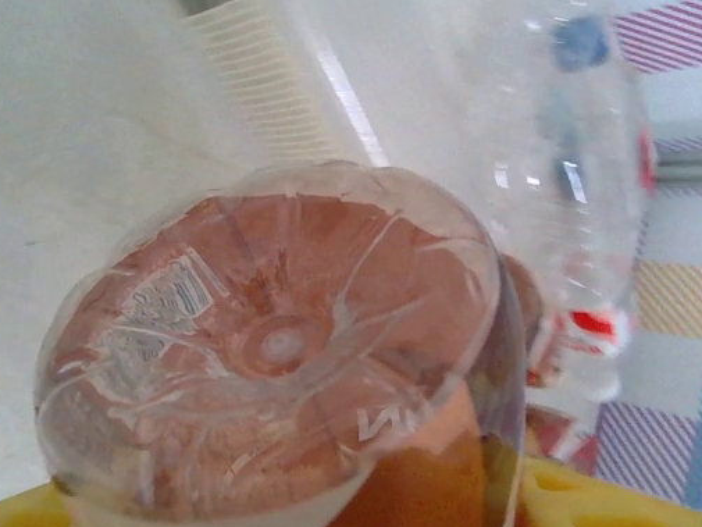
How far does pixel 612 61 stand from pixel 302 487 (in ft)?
1.240

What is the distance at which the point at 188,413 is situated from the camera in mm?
60

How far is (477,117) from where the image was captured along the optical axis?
322 mm

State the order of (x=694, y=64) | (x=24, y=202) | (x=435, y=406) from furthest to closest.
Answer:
(x=694, y=64) → (x=24, y=202) → (x=435, y=406)

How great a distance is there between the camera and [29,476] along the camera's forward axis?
0.150 metres

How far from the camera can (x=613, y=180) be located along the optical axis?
0.396m

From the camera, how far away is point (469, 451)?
60 millimetres

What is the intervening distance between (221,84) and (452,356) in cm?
15.6

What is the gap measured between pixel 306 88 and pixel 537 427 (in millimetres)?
237

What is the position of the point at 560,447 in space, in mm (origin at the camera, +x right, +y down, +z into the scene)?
(116, 102, 304)

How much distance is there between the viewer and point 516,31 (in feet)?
1.148

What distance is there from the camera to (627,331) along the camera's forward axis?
0.382m

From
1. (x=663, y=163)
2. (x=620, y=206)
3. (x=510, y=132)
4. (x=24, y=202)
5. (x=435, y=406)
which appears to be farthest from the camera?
(x=663, y=163)

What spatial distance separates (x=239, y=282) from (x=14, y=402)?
0.362ft

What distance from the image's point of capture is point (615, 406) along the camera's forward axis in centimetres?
63.4

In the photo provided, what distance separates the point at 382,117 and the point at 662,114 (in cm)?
49.5

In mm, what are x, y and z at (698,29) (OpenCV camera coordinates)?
(309, -208, 502)

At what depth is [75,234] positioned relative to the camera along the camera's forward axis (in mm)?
155

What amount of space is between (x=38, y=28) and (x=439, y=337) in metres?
0.142

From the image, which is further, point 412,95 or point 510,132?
point 510,132

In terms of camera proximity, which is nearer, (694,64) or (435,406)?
(435,406)

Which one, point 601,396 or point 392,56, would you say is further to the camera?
point 601,396

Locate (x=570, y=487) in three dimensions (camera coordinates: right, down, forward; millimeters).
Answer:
(31, 32, 78)
